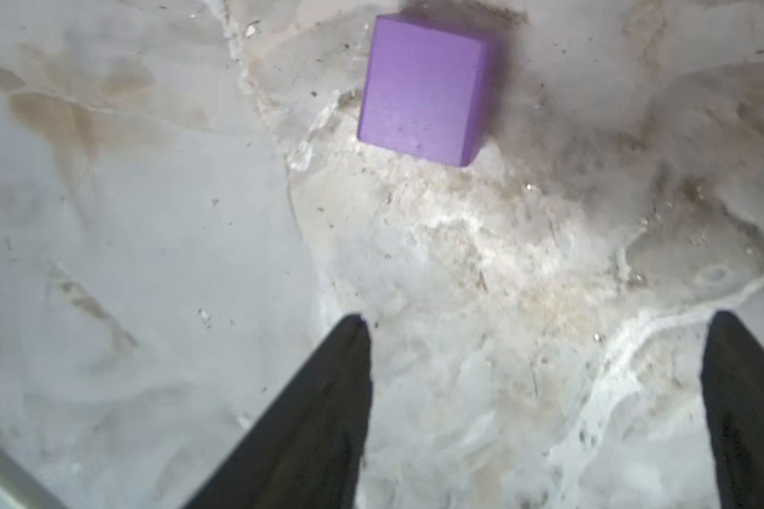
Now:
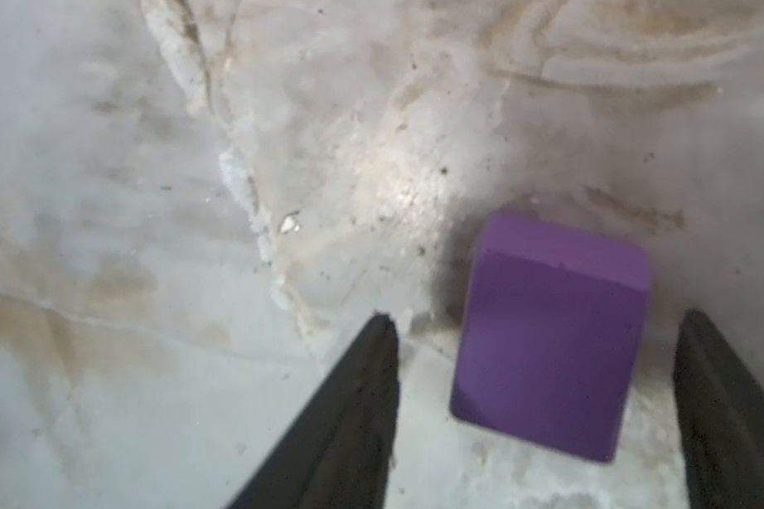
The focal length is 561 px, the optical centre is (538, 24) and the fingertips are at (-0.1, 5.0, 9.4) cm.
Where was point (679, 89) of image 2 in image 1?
out of view
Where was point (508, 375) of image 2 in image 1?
[397, 116]
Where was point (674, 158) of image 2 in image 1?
out of view
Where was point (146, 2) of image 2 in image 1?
out of view
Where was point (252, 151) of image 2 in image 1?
out of view
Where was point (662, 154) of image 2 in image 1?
out of view
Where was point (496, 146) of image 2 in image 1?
out of view
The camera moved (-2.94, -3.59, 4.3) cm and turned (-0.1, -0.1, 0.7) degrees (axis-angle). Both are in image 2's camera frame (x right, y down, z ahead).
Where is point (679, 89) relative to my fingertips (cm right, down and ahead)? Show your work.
Match in image 1: out of view, so can't triangulate
Estimated depth ≈ 10.2 cm
Right of the camera = (x - centre x) * depth / focal length = (679 - 538) * 10.2 / 561 = 2.6 cm
Down from the camera = (y - centre y) * depth / focal length = (89 - 24) * 10.2 / 561 = 1.2 cm
From the fingertips = (right, down, depth) - fingertips = (2.6, 1.2, 10.2) - (-0.1, 5.0, 9.4) = (2.7, -3.8, 0.8) cm
Would the fingertips close on that exact spot? no
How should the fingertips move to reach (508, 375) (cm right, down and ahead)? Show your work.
Match in image 1: (397, 116)
Lens distortion: small
Without the rotation = (397, 116) rotated by (0.1, 0.1, -0.7) degrees = (399, 117)
Parallax in y = 117 - 375 = -258 px
Pixels from centre = 117 - 24 = 93 px
Depth = (focal length * move down - pixels from centre * move ahead) / parallax = (561 * (-3.59) - 93 * 4.3) / (-258) = (-2013.99 - 399.9) / (-258) = -2413.89 / (-258) = 9.4 cm
Right of the camera ≈ -0.5 cm
Down from the camera ≈ 5.5 cm
From the fingertips = (right, down, depth) - fingertips = (-0.5, 5.5, 9.4) - (-0.1, 5.0, 9.4) = (-0.4, 0.5, 0.0) cm
Would the fingertips close on that exact spot? yes
